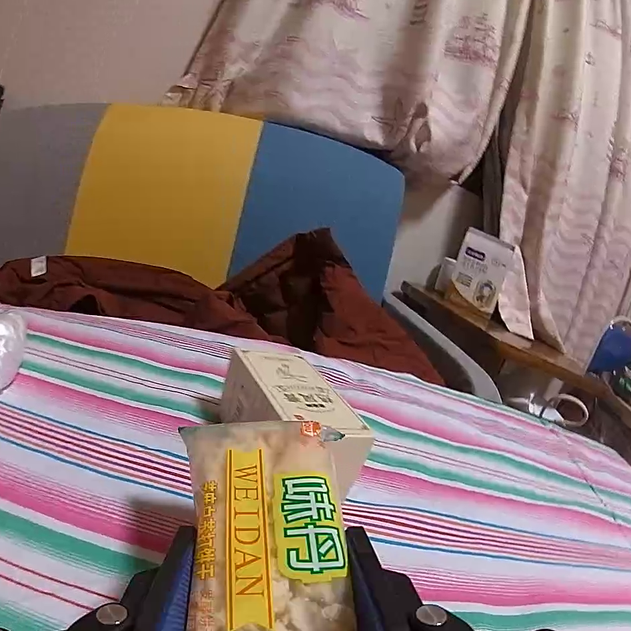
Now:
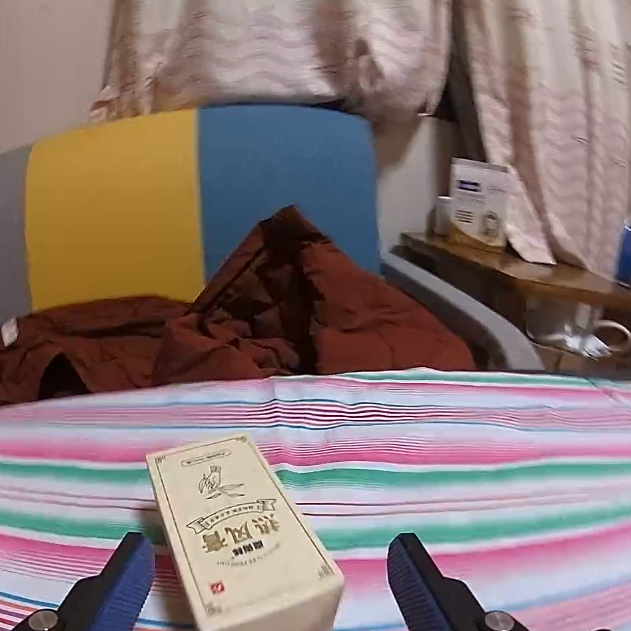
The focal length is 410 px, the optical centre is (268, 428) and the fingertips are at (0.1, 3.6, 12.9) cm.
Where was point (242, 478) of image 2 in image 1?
[305, 374]
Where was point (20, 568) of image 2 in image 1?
[89, 413]
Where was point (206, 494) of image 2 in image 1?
[282, 377]
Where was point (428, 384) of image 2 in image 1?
[412, 385]
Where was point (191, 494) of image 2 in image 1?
[272, 372]
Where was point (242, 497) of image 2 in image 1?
[308, 383]
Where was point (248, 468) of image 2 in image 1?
[308, 371]
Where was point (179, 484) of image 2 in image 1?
[262, 366]
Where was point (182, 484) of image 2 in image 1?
[263, 368]
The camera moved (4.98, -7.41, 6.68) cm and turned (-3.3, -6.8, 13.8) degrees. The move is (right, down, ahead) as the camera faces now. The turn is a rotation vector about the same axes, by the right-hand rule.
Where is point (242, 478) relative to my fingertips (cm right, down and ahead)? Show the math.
Same point in image 1: (305, 374)
Lens distortion: small
With the camera's turn undone = (305, 374) rotated by (3.3, 6.8, -13.8) degrees = (338, 335)
Disparity in y = 335 - 478 = -143 px
Pixels from centre = 335 - 428 = -93 px
Depth = (focal length · move down - pixels from centre · move ahead) / disparity = (410 · (-7.41) - (-93) · 6.68) / (-143) = (-3038.1 - (-621.24)) / (-143) = -2416.86 / (-143) = 16.9 cm
Right of the camera = (x - centre x) · depth / focal length = (242 - 268) · 16.9 / 410 = -1.1 cm
Down from the camera = (y - centre y) · depth / focal length = (478 - 428) · 16.9 / 410 = 2.1 cm
Offset = (right, down, depth) - fingertips = (-1.1, 2.1, 16.9) - (0.1, 3.6, 12.9) = (-1.2, -1.5, 4.0) cm
Between the fingers? no
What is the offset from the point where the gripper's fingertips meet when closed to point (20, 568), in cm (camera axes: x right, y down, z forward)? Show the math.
Same point in image 1: (89, 413)
Lens distortion: too large to triangulate
Depth ≈ 17.9 cm
Right of the camera ≈ -13.2 cm
Down from the camera ≈ 7.4 cm
Offset = (right, down, depth) - fingertips = (-13.2, 7.4, 17.9) - (0.1, 3.6, 12.9) = (-13.3, 3.8, 5.0) cm
Between the fingers? no
